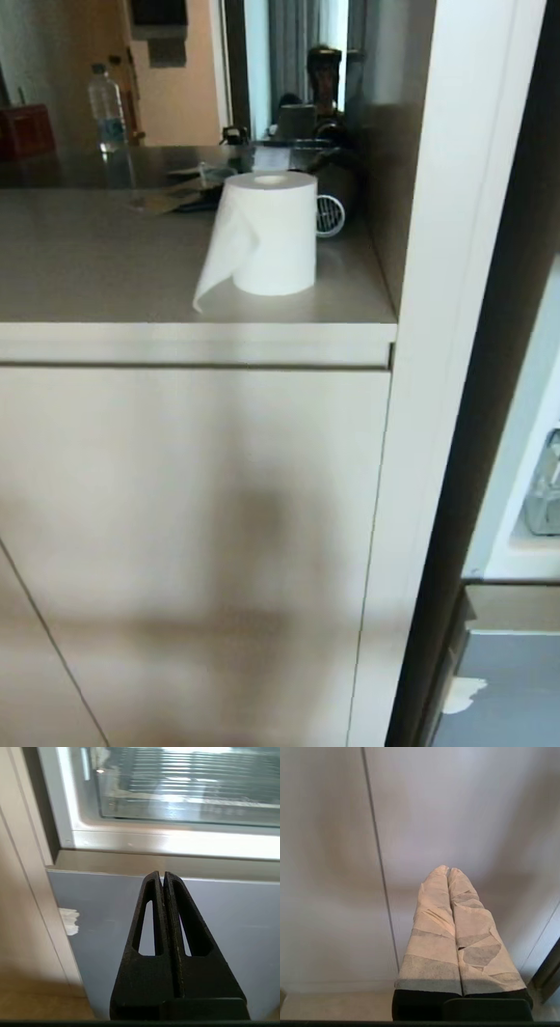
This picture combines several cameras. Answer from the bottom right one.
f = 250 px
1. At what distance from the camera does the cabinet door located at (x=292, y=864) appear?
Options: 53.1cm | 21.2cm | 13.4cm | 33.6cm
53.1cm
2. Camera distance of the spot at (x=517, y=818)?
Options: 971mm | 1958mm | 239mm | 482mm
482mm
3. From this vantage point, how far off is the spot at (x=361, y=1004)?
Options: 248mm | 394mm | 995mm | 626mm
995mm
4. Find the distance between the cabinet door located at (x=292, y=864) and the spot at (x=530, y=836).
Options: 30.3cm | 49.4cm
49.4cm
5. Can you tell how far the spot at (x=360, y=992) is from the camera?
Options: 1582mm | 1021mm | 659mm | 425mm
1021mm
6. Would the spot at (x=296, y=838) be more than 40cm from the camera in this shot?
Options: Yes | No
Yes
